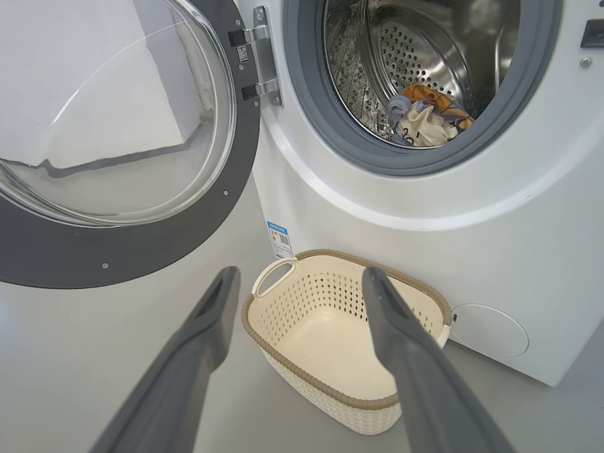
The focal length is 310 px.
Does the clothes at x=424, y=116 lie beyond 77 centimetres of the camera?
No
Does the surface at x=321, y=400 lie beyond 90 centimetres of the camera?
No
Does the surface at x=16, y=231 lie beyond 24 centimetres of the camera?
Yes
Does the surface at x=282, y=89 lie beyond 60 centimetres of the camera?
No
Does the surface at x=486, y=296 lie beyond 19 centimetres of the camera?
Yes
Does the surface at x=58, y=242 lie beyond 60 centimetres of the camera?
No
